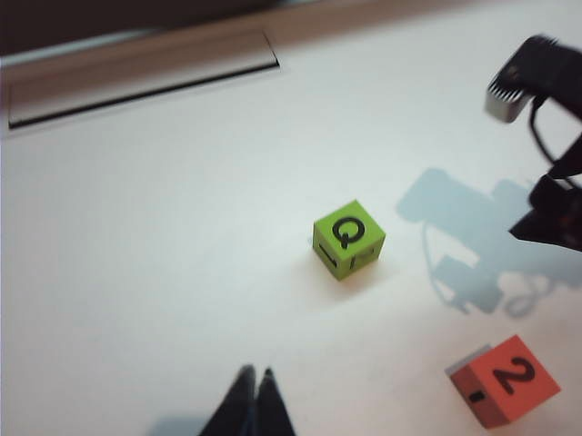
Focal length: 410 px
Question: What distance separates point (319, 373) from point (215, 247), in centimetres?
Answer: 17.3 cm

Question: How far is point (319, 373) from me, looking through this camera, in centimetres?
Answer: 37.9 cm

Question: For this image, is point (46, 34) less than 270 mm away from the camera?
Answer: no

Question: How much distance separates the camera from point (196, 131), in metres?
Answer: 0.548 m

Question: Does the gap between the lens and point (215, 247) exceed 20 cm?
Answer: yes

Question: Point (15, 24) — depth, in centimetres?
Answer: 57.5 cm

